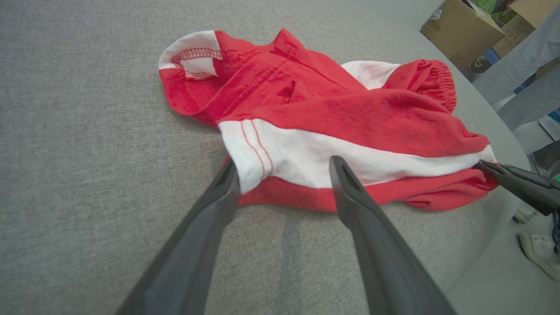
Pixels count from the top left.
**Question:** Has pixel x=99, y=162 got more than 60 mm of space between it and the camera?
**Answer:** yep

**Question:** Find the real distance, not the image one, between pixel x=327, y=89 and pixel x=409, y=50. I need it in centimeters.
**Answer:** 30.6 cm

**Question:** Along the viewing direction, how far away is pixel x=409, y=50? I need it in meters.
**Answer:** 0.363 m

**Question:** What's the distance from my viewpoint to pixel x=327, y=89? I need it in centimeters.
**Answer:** 16.1 cm

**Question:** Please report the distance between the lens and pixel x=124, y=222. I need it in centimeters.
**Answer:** 9.7 cm

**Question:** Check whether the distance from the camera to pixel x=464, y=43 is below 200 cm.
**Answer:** yep

